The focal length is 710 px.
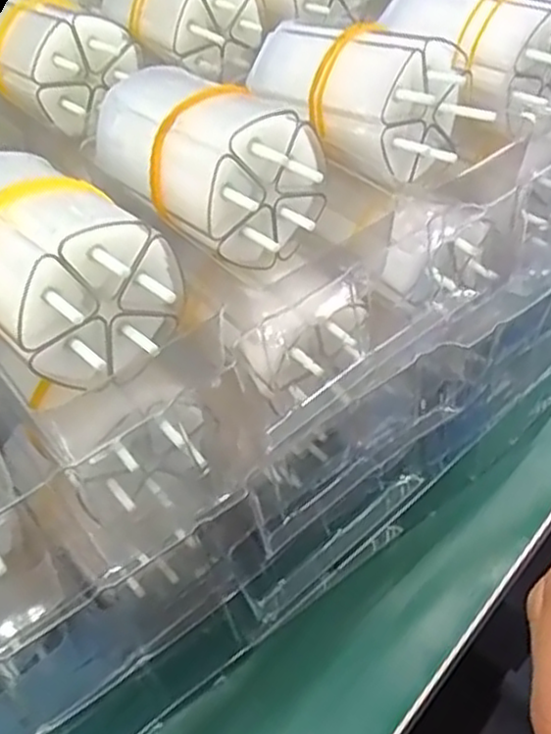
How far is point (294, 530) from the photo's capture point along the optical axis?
0.190m

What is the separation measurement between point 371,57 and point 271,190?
0.170 feet

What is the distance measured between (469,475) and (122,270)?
18.9cm

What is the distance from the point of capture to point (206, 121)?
6.86 inches

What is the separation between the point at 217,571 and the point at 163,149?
113mm

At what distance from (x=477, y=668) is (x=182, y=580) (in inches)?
8.79

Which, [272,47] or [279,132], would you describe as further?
[272,47]

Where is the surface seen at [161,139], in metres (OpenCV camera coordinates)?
(-0.028, -0.056, 0.175)

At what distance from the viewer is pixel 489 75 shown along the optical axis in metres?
0.210

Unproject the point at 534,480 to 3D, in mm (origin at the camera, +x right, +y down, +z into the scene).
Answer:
(106, 47, 291)

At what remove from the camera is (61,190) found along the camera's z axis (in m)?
0.157

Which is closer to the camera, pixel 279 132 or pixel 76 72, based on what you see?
pixel 279 132

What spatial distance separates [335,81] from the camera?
7.94 inches

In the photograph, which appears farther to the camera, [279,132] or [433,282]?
[433,282]

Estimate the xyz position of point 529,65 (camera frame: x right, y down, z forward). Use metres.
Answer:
(0.076, -0.090, 0.211)

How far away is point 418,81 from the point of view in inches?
7.36

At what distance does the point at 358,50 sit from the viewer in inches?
7.66

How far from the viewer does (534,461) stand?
0.294 meters

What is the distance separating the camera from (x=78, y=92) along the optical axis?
0.227 metres

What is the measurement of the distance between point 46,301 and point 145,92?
80 millimetres
